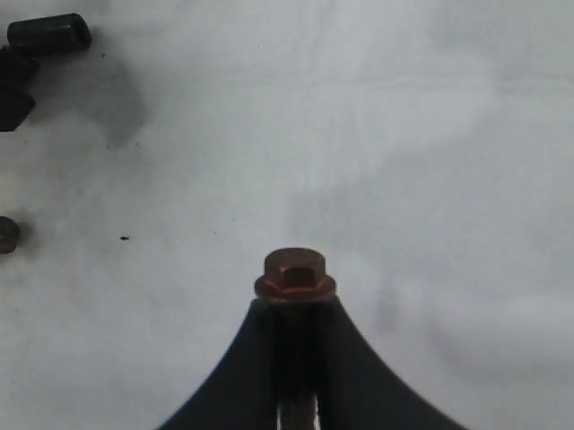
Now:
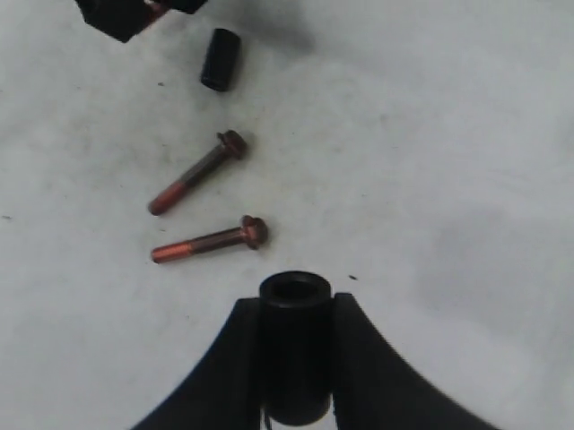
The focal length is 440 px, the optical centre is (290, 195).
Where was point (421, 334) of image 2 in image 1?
[214, 265]
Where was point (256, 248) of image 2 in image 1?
[12, 251]
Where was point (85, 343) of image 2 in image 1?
out of view
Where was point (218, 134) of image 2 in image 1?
out of view
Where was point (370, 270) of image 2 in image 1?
[143, 221]
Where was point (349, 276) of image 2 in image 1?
[120, 238]
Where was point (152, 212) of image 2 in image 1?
out of view
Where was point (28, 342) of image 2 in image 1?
out of view
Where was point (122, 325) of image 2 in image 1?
out of view
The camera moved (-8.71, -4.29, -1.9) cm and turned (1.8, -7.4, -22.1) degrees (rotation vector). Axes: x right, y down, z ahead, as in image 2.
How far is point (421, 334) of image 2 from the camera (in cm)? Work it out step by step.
Match in image 1: (214, 265)
Lens distortion: small
Corrected for the turn = (214, 265) rotated by (-1.8, 7.4, 22.1) degrees = (247, 255)
Disparity in x = 247 − 421 = -174 px
Pixels from centre = 247 − 290 = -43 px
Depth = (focal length × move right − pixels from centre × move ahead) ÷ disparity = (440 × (-8.71) − (-43) × (-1.9)) ÷ (-174) = (-3832.4 − 81.7) ÷ (-174) = -3914.1 ÷ (-174) = 22.5 cm
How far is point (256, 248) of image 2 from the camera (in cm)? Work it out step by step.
Match in image 1: (12, 251)
Lens distortion: small
Corrected for the turn = (12, 251) rotated by (-1.8, 7.4, 22.1) degrees = (82, 169)
Disparity in x = 82 − 256 = -174 px
Pixels from centre = 82 − 290 = -208 px
Depth = (focal length × move right − pixels from centre × move ahead) ÷ disparity = (440 × (-8.71) − (-208) × (-1.9)) ÷ (-174) = (-3832.4 − 395.2) ÷ (-174) = -4227.6 ÷ (-174) = 24.3 cm
